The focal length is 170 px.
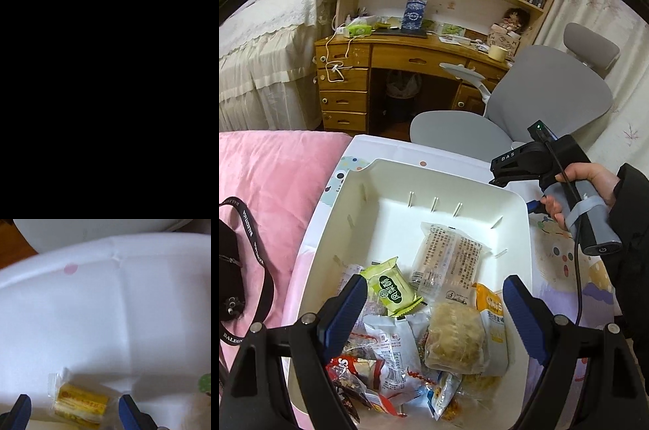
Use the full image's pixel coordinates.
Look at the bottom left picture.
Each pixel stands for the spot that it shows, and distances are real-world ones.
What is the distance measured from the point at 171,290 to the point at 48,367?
12.4cm

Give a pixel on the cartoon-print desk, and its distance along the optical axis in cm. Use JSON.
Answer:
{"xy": [102, 317], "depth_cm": 13.6}

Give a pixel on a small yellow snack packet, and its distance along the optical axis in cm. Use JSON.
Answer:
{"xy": [81, 406], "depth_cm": 11.8}

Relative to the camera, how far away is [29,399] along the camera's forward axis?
4.01 inches

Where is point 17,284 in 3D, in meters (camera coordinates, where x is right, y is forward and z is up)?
(-0.083, 0.147, 0.042)

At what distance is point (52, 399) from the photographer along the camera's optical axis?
140 millimetres

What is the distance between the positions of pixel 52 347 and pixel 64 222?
0.354 meters

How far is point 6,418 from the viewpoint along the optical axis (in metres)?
0.073

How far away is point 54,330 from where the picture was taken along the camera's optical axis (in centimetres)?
14.1

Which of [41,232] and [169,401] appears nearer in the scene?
[169,401]

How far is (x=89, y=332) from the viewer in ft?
0.451

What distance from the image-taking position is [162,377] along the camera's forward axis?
130mm

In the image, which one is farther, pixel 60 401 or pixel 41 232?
pixel 41 232

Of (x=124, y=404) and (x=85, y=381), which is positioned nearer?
(x=124, y=404)

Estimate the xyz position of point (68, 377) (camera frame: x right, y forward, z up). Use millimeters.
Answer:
(-32, 139, -46)

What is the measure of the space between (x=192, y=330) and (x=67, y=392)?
4.51 inches

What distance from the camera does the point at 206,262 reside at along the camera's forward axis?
0.127m

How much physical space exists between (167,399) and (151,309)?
7.6 cm

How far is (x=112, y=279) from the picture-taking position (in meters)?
0.136
